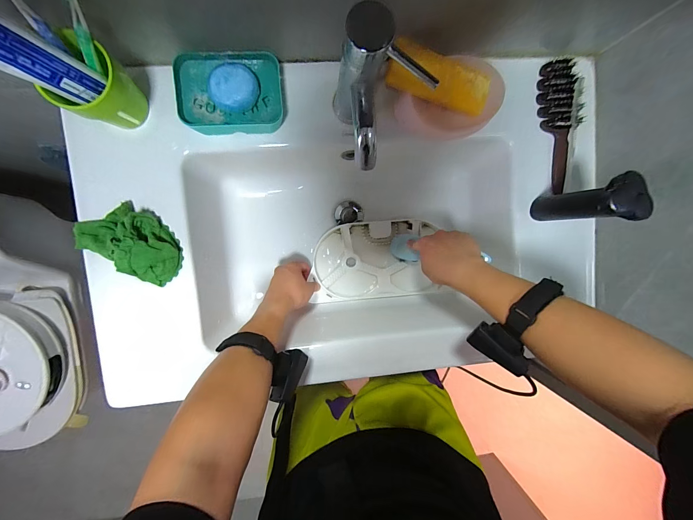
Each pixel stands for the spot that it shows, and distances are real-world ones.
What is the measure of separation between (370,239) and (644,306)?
17.01 inches

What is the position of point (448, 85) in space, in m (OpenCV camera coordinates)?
(0.139, -0.238, 0.403)

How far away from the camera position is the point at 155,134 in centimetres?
42.3

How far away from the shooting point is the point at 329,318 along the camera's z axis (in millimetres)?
536

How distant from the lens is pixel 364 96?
34.4 cm

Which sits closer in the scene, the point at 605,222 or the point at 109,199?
the point at 109,199

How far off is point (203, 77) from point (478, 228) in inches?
19.89

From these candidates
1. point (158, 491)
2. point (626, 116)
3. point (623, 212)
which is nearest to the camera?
point (158, 491)

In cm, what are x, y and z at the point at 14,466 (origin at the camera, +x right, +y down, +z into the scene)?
(-144.9, 90.4, 129.6)

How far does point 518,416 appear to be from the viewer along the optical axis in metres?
1.325

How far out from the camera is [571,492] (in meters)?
1.155

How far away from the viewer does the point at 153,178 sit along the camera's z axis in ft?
1.412

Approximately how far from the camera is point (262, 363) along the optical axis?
1.182ft

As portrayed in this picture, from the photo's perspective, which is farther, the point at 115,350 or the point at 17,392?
the point at 17,392

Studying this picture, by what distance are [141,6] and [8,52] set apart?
0.141m

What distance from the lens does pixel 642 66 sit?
407 mm

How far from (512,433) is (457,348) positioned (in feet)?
3.885

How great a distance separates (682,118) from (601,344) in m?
0.332

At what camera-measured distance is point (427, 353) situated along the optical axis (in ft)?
1.663

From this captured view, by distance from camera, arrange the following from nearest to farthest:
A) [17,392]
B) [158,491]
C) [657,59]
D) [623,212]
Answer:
[158,491], [623,212], [657,59], [17,392]

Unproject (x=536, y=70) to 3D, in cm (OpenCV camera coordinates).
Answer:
(29.7, -29.5, 46.2)

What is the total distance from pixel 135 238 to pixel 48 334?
0.621 m

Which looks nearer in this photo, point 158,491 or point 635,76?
point 158,491
